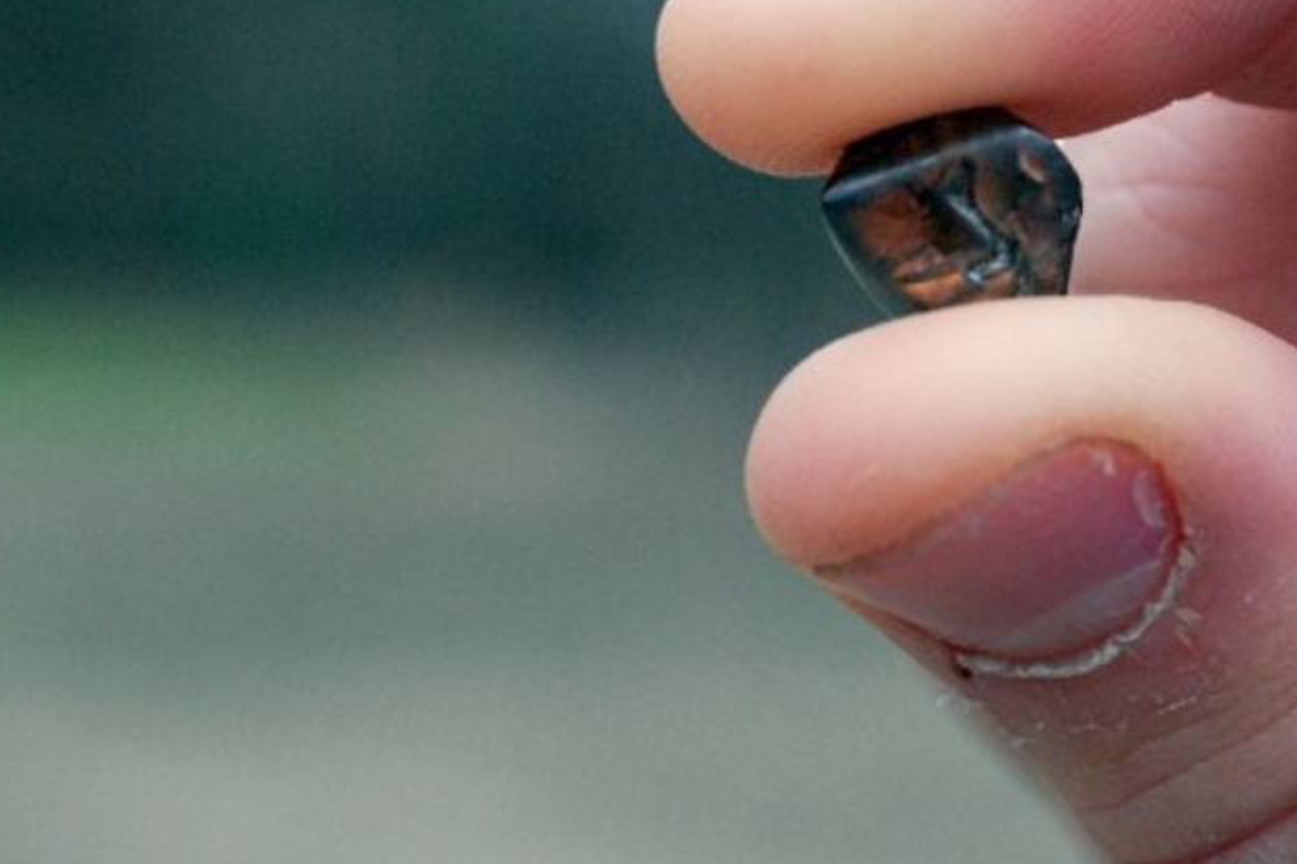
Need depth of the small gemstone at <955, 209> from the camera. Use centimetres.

13.4 centimetres

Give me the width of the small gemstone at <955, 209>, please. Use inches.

0.4 inches

